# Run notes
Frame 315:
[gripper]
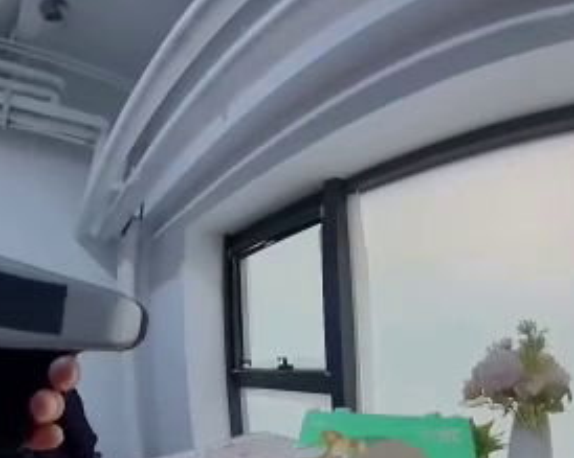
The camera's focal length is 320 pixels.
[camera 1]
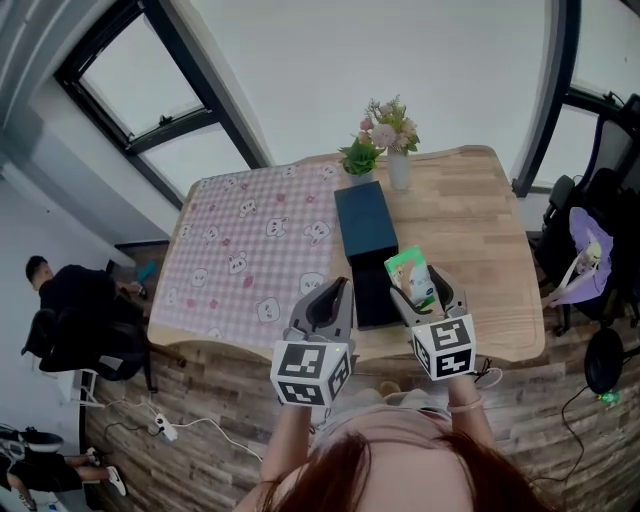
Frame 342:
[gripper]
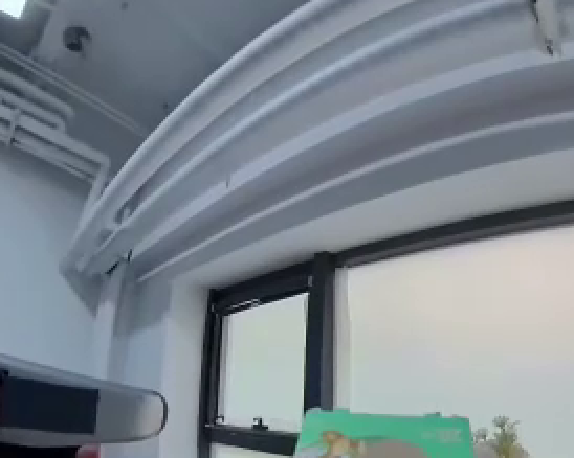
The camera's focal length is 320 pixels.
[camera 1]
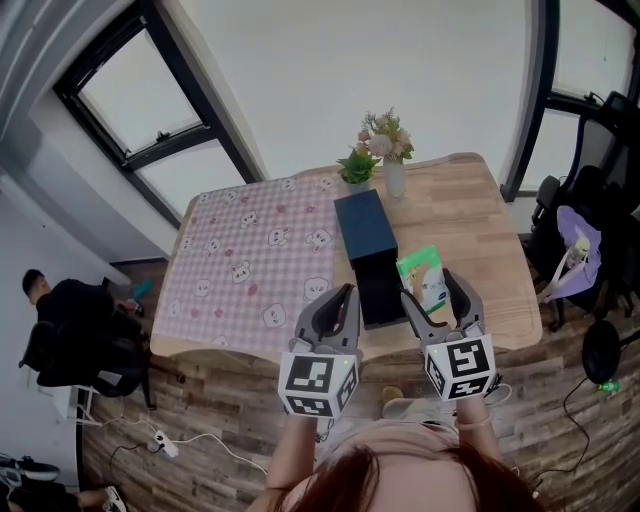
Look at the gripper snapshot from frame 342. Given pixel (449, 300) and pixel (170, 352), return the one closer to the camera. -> Should be pixel (449, 300).
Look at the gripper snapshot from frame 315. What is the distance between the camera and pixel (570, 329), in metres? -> The depth is 0.66 metres.
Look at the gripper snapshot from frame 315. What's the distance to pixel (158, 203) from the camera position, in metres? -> Pixel (158, 203) sits about 2.30 metres away.
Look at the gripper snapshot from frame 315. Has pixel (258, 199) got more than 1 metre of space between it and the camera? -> yes
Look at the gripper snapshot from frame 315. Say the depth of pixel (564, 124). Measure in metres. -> Its depth is about 0.82 metres.
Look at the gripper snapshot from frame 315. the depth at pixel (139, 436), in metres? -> It's about 1.92 metres away.
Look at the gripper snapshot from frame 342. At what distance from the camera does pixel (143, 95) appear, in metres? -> It's roughly 2.71 metres from the lens.
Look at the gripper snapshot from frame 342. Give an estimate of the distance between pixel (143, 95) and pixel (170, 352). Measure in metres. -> About 2.08 metres, straight-line.
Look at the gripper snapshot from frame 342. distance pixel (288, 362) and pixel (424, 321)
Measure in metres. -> That's roughly 0.74 metres.
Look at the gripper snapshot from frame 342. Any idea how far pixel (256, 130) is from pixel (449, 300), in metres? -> 0.95 metres
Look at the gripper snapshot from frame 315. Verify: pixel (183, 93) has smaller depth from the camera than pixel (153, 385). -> yes
